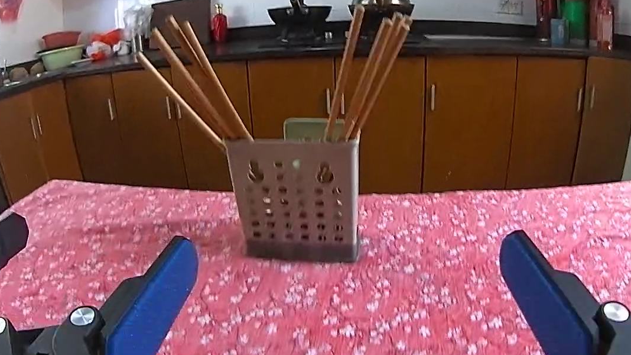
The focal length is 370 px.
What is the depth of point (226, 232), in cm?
43.7
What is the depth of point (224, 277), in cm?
35.3
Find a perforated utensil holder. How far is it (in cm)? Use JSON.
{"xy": [296, 191], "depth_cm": 36.2}
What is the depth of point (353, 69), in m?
1.52
